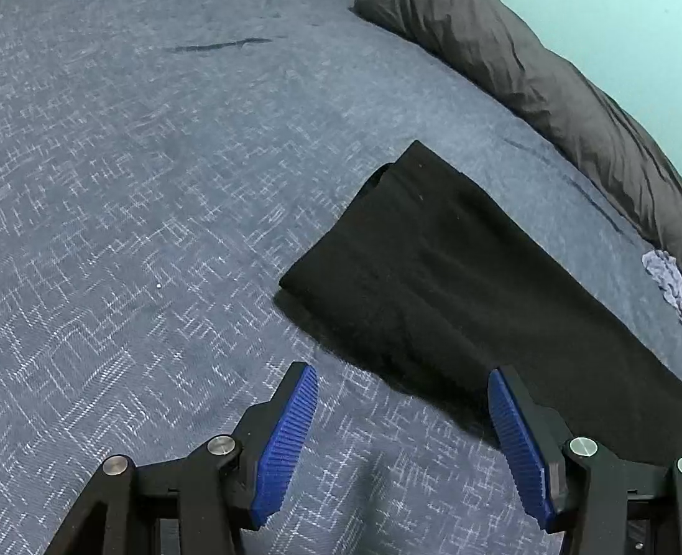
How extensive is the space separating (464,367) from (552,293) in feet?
0.499

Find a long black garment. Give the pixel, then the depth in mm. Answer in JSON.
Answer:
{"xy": [462, 292], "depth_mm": 258}

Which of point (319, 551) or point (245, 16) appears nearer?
point (319, 551)

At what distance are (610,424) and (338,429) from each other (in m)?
0.247

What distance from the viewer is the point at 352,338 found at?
0.209m

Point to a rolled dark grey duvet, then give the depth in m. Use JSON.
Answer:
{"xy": [587, 124], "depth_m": 0.691}

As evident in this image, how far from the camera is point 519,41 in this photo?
2.227 ft

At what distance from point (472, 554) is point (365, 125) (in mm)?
419

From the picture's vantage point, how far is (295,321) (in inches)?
8.65

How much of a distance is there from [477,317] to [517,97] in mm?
690

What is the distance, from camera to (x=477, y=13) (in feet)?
2.152

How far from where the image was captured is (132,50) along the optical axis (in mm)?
304

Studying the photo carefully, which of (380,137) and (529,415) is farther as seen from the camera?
(380,137)

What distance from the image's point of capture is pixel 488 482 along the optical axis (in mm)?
207

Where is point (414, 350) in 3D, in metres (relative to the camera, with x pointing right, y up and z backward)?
(0.040, -0.041, -0.207)

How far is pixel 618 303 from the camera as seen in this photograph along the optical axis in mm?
447

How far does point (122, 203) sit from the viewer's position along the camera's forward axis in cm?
20.8

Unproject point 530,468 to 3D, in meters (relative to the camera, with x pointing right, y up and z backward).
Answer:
(0.041, -0.044, -0.070)

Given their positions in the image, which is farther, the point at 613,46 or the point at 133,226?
the point at 613,46

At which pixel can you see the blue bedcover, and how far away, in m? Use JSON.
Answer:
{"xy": [89, 218], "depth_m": 0.192}
